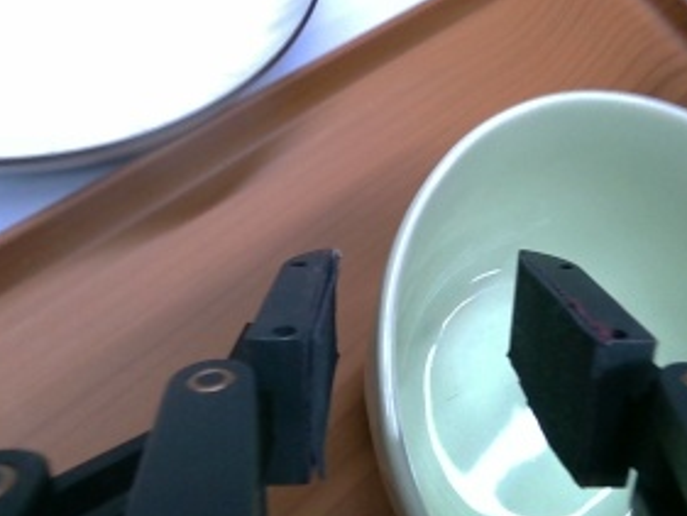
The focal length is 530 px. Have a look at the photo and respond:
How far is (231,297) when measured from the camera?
147 millimetres

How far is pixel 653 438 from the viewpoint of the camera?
6.8 cm

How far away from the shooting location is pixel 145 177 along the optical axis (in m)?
0.146

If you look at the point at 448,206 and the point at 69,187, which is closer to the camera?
the point at 448,206

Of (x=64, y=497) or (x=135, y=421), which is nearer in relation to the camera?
(x=64, y=497)

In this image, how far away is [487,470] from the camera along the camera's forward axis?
0.474 ft

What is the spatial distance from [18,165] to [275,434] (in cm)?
8.7

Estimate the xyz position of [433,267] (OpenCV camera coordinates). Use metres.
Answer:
(0.024, 0.003, 0.137)

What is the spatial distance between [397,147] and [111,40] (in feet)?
0.304

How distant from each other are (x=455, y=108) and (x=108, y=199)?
0.118 m

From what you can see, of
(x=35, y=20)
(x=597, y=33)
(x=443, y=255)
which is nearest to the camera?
(x=443, y=255)

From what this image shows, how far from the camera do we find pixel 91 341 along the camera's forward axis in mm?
135

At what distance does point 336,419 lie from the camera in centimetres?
14.2

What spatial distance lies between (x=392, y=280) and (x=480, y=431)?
0.247ft

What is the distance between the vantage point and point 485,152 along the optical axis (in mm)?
114

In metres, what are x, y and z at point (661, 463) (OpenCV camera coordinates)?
(0.041, 0.027, 0.066)

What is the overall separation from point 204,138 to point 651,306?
14.0 centimetres

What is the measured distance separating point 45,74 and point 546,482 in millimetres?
183

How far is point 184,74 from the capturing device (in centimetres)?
16.2

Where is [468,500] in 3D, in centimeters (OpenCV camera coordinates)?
(3.4, 6.5, 14.0)

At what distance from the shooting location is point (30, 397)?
0.419ft

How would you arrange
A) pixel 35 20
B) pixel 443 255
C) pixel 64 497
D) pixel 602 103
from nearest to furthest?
pixel 64 497 < pixel 602 103 < pixel 443 255 < pixel 35 20
